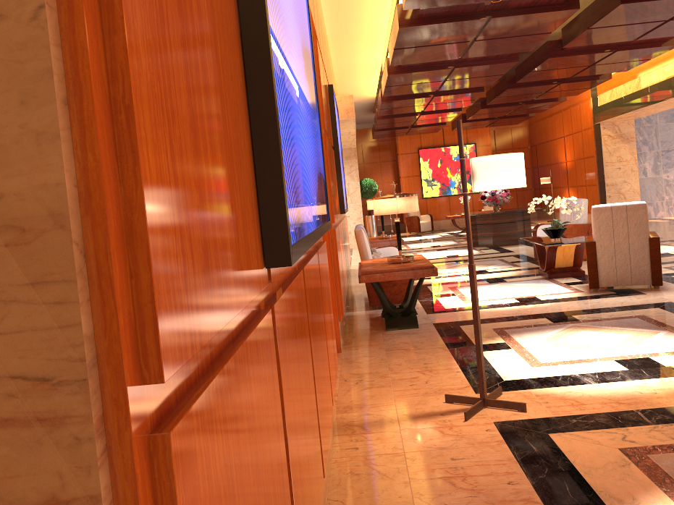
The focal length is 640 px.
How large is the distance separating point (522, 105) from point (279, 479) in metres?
16.4

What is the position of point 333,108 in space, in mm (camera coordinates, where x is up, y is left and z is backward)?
(1610, 40, -7097)

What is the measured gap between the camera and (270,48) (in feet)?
4.34

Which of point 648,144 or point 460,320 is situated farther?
point 648,144

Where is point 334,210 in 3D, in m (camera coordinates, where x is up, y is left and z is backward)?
(0.36, 0.02, -5.49)

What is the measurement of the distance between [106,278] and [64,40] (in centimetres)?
22

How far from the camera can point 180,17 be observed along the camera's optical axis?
84cm

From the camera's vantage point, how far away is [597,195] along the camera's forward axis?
17.9m

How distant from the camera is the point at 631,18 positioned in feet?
27.1

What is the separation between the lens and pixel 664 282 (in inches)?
287

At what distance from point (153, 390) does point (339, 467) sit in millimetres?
2581

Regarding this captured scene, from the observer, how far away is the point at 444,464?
3.01m

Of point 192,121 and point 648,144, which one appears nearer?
point 192,121

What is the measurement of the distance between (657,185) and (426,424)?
1642 cm

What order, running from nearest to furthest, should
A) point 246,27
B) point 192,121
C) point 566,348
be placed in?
point 192,121
point 246,27
point 566,348

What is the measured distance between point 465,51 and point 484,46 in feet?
1.31

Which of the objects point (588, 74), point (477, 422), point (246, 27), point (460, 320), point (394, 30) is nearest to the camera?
point (246, 27)

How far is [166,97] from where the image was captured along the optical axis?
0.74m

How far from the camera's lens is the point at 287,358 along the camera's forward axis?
160 centimetres

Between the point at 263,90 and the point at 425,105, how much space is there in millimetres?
13971

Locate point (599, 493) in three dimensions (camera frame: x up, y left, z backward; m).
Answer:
(-0.96, -1.05, -2.60)

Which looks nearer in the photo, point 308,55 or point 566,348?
point 308,55

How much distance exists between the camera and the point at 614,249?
693 centimetres
